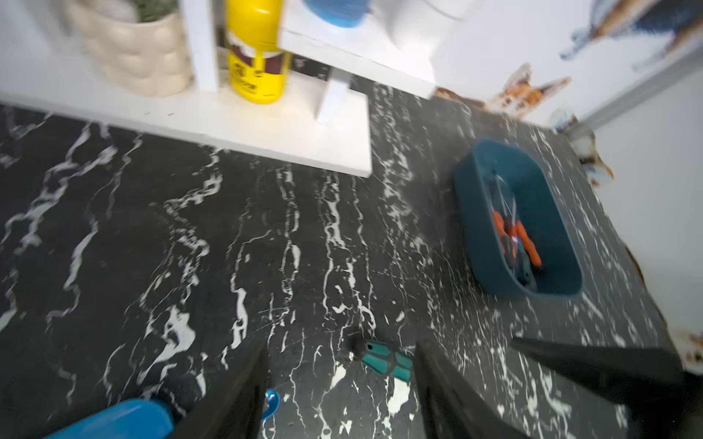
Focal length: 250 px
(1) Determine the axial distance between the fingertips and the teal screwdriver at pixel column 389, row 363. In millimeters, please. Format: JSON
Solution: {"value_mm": 101}
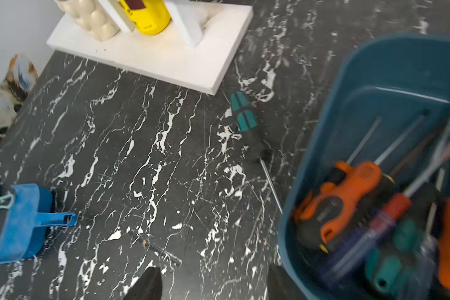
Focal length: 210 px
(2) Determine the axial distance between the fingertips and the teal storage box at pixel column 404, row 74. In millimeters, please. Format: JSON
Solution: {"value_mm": 180}
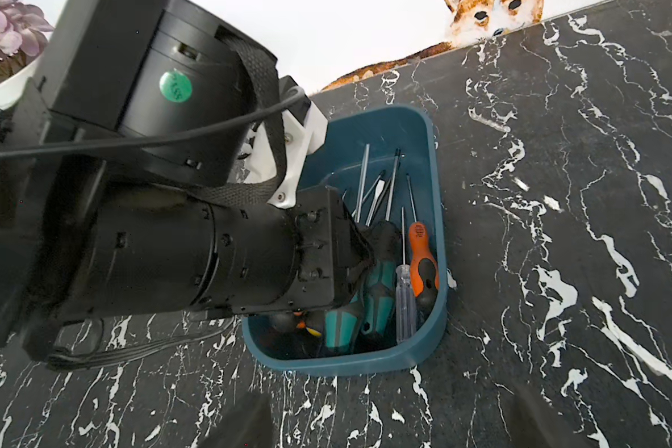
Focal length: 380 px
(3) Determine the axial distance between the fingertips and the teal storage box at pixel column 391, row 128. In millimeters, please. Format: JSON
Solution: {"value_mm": 344}
